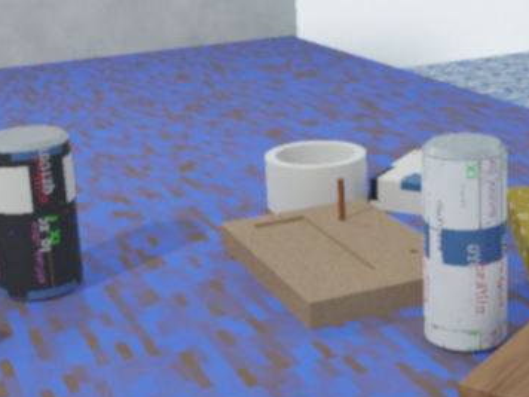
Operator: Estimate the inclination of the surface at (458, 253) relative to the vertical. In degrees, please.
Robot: 0 deg
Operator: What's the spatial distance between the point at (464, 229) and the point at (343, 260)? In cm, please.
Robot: 16.5 centimetres
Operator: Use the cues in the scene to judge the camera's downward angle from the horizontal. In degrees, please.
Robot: 18 deg
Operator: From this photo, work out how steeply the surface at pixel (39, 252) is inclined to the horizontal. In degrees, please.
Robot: 90 deg
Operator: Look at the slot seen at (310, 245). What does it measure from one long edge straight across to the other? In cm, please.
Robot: 4.6 centimetres
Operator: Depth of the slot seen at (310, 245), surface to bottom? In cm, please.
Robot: 0.4 centimetres
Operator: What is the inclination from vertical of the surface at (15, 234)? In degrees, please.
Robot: 0 deg
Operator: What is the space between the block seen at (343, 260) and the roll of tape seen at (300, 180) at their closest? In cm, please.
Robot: 2.0 centimetres
